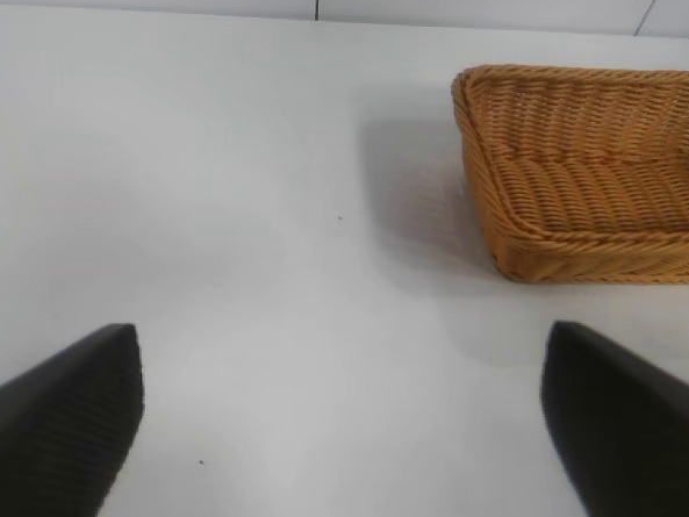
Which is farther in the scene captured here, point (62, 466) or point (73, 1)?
point (73, 1)

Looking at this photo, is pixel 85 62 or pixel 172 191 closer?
pixel 172 191

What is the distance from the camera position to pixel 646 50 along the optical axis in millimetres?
686

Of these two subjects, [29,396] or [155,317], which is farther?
[155,317]

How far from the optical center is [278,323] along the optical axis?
421 millimetres

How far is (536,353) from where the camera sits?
1.392 ft

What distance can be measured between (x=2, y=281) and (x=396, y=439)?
28.9cm

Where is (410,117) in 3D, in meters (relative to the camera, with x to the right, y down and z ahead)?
(0.064, -0.135, 0.573)

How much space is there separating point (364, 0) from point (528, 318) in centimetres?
40.7

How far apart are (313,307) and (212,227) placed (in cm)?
10.7

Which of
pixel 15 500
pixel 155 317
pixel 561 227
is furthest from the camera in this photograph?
pixel 561 227

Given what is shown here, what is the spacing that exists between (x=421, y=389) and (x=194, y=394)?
146 mm

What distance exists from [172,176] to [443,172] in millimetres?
233

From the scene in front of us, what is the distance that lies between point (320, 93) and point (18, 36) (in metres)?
0.305

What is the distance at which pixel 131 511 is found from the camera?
1.113 ft

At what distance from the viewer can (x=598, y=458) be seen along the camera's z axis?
0.342 ft

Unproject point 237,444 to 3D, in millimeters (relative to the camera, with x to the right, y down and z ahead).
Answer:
(-64, 112, 367)

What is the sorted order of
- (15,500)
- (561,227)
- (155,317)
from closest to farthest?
(15,500), (155,317), (561,227)

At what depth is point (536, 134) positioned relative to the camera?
523mm

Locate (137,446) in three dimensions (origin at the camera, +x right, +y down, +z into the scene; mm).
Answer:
(-122, 111, 361)

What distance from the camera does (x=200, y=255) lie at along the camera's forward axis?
0.451m

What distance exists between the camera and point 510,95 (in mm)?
499

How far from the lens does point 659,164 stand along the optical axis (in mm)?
539
